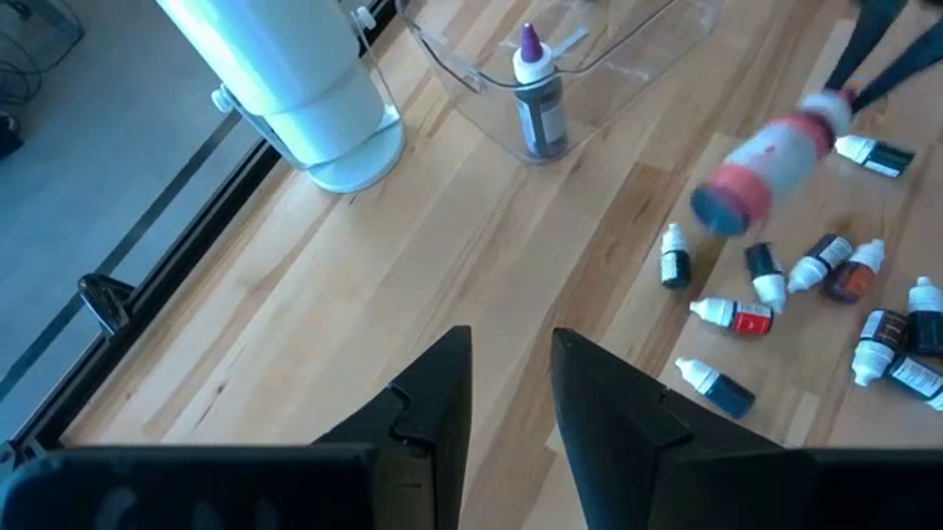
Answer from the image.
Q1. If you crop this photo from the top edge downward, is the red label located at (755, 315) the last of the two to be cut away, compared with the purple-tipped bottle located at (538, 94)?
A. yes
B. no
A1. A

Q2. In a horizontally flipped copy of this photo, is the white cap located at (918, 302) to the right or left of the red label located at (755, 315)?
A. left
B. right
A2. A

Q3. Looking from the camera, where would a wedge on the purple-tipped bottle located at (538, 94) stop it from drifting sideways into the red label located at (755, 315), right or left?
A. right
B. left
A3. A

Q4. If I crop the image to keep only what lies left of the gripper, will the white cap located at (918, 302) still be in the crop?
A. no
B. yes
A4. A

